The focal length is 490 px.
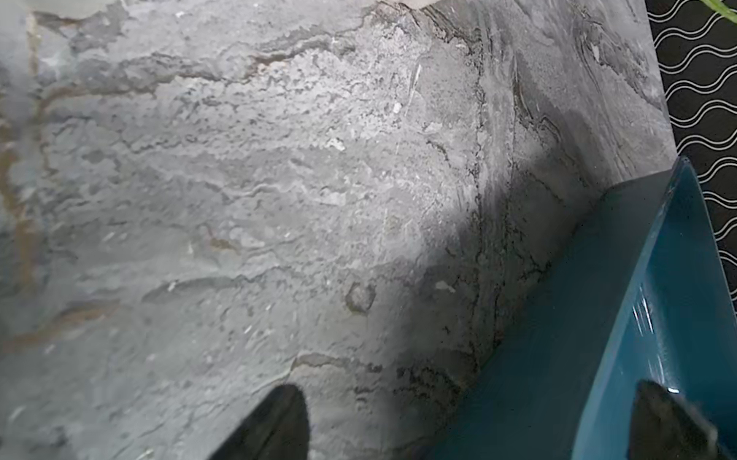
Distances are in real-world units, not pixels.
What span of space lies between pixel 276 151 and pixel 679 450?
0.138m

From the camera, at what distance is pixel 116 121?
0.141m

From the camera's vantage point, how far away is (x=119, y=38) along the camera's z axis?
0.465ft

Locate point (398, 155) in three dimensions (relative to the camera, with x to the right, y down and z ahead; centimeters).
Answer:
(1.4, -3.1, 21.5)

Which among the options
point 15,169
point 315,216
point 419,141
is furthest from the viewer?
point 419,141

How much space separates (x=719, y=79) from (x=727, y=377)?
1.613 ft

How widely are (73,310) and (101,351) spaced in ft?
0.036

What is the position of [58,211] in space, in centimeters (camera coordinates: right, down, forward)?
(-6.9, -0.6, 13.2)

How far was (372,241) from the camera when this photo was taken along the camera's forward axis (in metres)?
0.200

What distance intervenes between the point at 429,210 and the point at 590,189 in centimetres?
20.8

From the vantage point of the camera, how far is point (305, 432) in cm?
11.1

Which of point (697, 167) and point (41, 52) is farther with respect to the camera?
point (697, 167)

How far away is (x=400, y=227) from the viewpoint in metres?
0.211

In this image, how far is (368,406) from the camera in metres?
0.191

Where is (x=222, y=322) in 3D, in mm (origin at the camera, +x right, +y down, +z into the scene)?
(-39, 23, 157)

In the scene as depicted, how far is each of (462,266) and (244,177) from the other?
0.381 ft

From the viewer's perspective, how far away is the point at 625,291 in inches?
7.54

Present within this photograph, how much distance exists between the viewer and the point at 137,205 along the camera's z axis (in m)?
0.143

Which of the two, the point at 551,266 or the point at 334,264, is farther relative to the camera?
the point at 551,266

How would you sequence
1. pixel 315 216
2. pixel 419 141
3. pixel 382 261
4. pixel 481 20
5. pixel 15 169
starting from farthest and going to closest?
pixel 481 20, pixel 419 141, pixel 382 261, pixel 315 216, pixel 15 169

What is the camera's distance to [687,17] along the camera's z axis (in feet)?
2.114

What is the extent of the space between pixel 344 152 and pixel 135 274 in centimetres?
8.0

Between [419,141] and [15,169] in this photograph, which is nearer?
[15,169]
